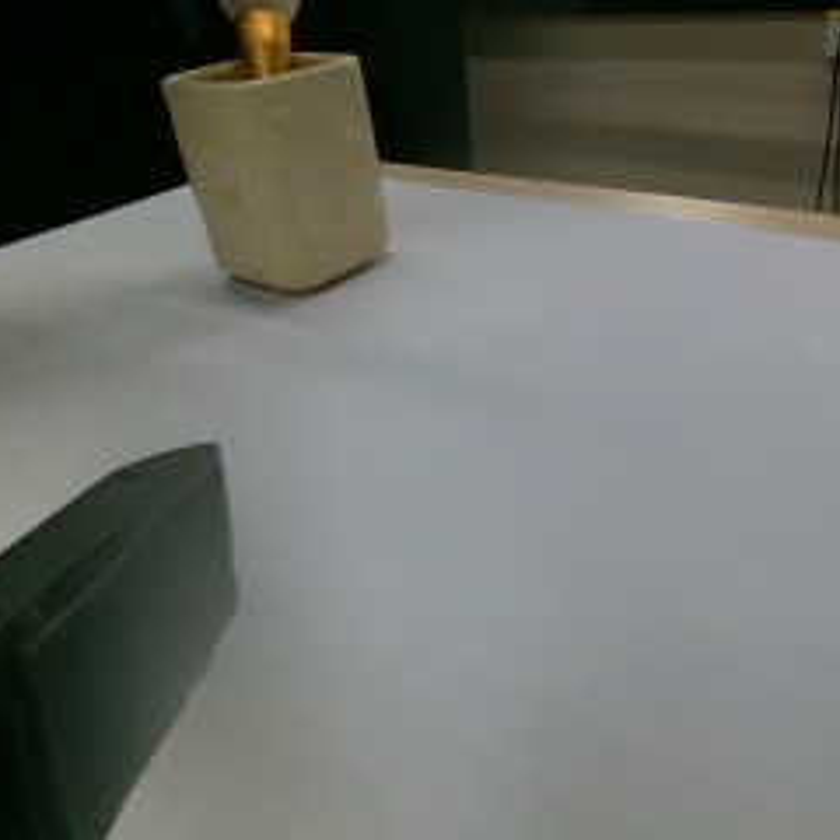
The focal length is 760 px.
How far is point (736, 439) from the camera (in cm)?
26.8
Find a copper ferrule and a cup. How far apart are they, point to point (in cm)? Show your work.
Copper ferrule: at (274, 54), depth ≈ 40.6 cm
Cup: at (274, 131), depth ≈ 36.0 cm
Offset across the image ≈ 6.1 cm
Depth offset = 40.6 - 36.0 = 4.6 cm
Total distance = sqrt(offset across the image^2 + depth offset^2) = sqrt(6.1^2 + 4.6^2) = 7.6 cm
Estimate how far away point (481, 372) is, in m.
0.323
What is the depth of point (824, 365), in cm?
30.3
